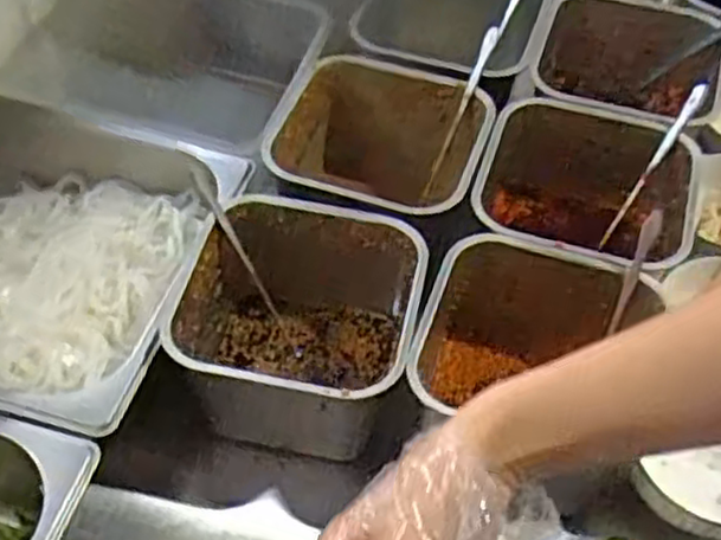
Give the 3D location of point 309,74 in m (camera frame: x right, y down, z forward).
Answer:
(-0.042, -0.160, 0.728)

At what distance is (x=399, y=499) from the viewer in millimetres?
377

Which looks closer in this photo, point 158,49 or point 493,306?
point 493,306

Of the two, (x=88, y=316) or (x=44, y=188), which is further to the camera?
(x=44, y=188)

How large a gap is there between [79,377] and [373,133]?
0.336 meters

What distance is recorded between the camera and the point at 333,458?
0.603 meters

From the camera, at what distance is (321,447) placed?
0.602 meters

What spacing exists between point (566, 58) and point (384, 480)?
55.8cm

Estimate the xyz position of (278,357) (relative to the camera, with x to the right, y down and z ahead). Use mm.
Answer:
(-63, 67, 657)

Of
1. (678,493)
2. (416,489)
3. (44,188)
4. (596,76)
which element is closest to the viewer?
(416,489)

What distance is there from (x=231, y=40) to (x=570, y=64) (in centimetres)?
34.0

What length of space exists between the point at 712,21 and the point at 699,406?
0.522 meters

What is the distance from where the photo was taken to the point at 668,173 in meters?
0.704

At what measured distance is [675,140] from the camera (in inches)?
27.38

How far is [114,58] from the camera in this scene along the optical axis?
0.928 metres

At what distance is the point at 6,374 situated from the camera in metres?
0.572

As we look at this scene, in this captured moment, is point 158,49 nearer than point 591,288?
No

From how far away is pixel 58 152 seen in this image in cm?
70.4

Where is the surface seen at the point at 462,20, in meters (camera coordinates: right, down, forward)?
(0.103, -0.251, 0.899)

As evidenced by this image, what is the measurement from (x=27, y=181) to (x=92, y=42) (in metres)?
0.254

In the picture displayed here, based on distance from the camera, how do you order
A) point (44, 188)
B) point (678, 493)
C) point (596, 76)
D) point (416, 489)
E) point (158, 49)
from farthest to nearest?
point (158, 49) > point (596, 76) > point (44, 188) > point (678, 493) > point (416, 489)

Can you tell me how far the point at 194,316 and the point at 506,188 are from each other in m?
0.306

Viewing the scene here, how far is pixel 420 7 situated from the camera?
885 mm
